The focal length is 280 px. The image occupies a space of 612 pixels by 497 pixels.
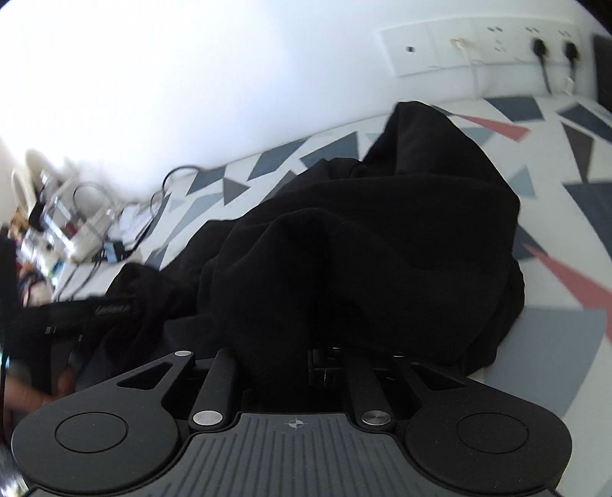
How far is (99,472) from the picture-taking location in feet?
0.110

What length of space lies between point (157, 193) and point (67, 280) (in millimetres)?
395

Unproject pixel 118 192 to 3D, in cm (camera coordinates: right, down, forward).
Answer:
(-48.3, -20.2, 67.3)

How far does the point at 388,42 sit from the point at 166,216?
0.524 m

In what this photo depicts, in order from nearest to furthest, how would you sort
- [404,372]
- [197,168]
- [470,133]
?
[404,372], [470,133], [197,168]

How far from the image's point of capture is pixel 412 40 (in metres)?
0.305

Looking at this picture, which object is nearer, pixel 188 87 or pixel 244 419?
pixel 244 419

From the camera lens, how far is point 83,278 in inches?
23.60

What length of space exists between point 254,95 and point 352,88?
0.554 ft

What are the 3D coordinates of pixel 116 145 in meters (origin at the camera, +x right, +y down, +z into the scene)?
(-0.430, -0.292, 0.558)

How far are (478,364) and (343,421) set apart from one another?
12.1 centimetres

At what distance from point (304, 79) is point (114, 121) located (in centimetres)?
44.3

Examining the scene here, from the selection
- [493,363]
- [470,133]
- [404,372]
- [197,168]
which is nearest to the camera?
[404,372]

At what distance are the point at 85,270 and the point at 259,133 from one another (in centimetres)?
58.5

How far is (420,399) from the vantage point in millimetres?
60

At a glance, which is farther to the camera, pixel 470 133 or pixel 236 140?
pixel 236 140

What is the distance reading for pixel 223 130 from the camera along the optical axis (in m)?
0.501

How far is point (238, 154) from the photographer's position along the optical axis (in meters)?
0.537

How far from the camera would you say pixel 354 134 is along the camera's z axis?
418 millimetres

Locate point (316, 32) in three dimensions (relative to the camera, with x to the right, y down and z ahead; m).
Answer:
(0.038, -0.360, 0.332)

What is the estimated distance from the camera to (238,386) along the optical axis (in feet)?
0.241

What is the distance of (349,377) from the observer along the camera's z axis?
2.90 inches
